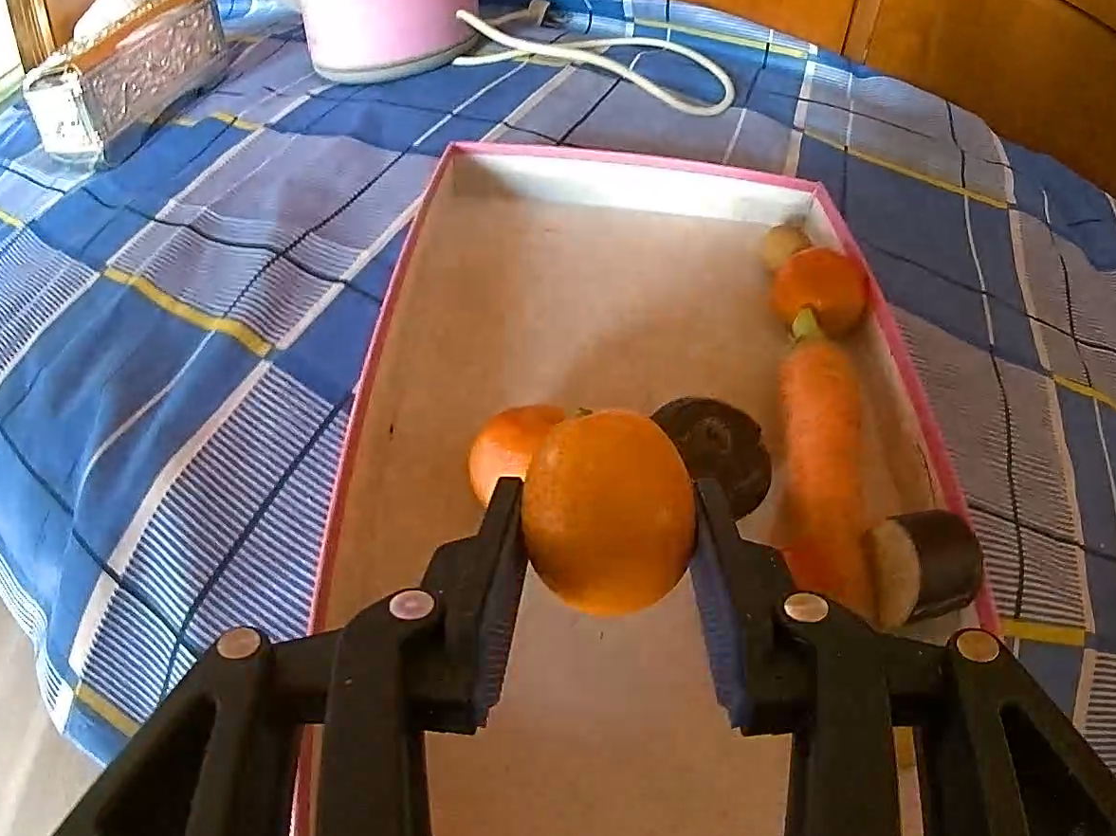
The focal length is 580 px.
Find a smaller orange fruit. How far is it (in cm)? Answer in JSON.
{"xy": [506, 444], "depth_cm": 15.2}
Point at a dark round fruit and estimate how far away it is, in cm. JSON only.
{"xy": [717, 440], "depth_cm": 17.4}
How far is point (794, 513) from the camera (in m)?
0.171
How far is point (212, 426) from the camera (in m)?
0.179
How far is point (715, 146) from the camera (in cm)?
34.5
